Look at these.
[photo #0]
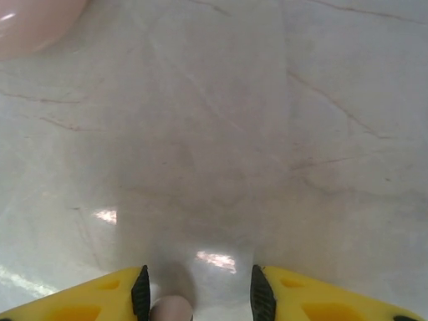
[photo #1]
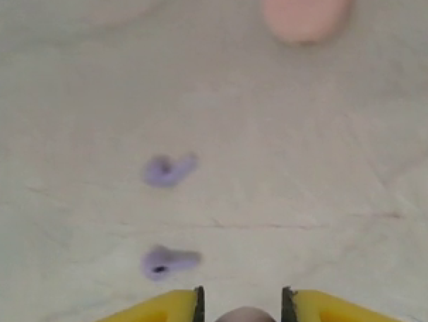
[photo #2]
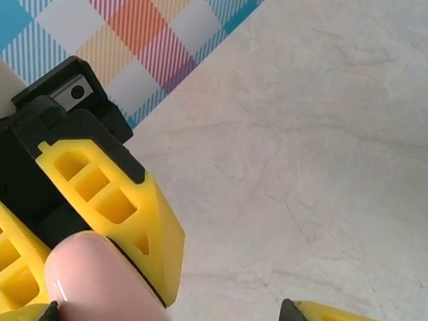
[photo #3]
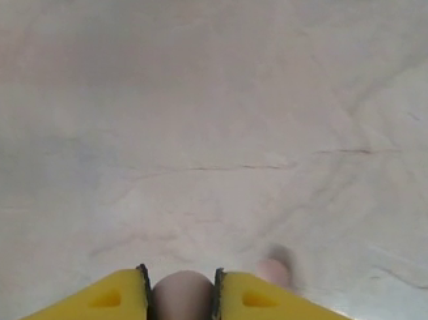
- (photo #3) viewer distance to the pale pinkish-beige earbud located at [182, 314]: 84 millimetres.
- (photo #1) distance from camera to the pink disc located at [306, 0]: 291 millimetres.
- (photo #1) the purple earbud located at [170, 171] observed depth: 336 millimetres.
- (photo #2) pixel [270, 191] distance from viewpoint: 526 millimetres.
